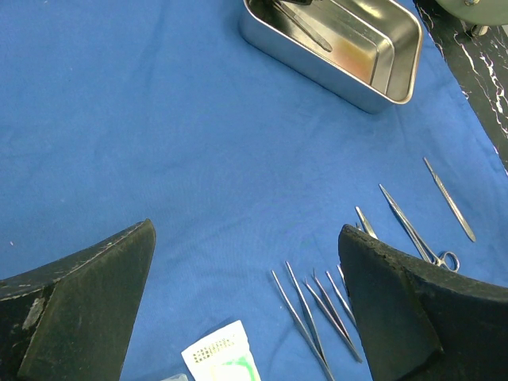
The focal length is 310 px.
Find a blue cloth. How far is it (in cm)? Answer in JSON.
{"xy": [141, 111], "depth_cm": 31.0}
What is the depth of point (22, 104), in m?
0.274
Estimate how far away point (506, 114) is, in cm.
53.8
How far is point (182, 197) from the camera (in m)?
0.305
